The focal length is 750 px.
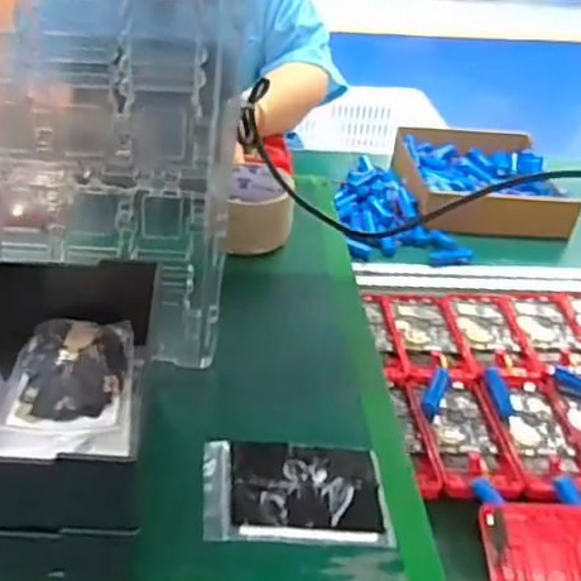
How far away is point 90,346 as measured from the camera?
45.3cm

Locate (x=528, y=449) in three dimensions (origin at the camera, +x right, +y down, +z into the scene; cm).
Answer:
(19.2, 12.7, 66.2)

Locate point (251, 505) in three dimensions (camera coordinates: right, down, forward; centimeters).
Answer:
(-2.5, 12.8, 46.6)

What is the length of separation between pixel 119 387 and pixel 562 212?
67.6 centimetres

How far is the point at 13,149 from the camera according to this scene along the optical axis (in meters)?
0.410

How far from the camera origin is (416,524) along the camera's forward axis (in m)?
0.476

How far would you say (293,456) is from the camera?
49.9cm

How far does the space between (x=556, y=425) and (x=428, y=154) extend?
0.472 meters

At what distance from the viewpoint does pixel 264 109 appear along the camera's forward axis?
0.934 meters

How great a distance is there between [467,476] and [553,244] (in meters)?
0.434

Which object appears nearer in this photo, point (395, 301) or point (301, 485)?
point (301, 485)

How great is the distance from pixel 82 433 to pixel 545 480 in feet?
1.254

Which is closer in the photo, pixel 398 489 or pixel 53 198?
pixel 53 198

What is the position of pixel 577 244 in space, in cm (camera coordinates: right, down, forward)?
(45.3, -7.8, 126.5)

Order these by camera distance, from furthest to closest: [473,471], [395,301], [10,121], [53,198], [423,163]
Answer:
[423,163] > [395,301] > [473,471] > [53,198] > [10,121]

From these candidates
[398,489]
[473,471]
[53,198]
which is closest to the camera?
[53,198]

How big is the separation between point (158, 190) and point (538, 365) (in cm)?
46.0

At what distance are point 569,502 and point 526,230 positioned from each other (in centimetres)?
41.2

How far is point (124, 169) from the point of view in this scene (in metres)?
0.418

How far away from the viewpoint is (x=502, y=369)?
0.738m

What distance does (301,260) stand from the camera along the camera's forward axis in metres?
0.687

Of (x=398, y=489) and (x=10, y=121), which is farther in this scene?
(x=398, y=489)

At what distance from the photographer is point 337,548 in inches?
17.93
